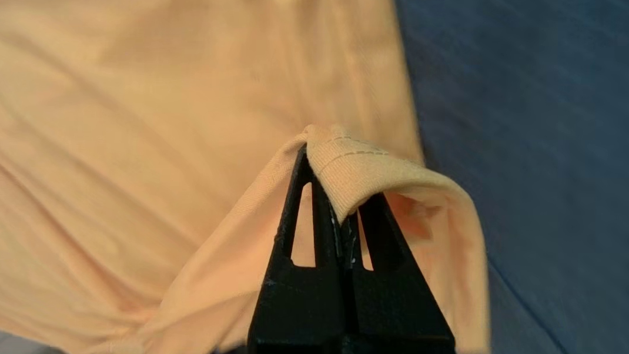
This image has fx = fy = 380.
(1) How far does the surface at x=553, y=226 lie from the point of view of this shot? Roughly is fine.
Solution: Approximately 5 inches
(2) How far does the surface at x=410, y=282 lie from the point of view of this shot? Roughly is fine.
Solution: Approximately 3 inches
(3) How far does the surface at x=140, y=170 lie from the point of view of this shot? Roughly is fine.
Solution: Approximately 7 inches
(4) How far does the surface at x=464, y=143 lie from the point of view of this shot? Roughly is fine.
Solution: Approximately 5 inches
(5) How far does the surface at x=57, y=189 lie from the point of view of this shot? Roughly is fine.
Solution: Approximately 8 inches
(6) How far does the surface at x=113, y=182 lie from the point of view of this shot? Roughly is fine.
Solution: Approximately 7 inches
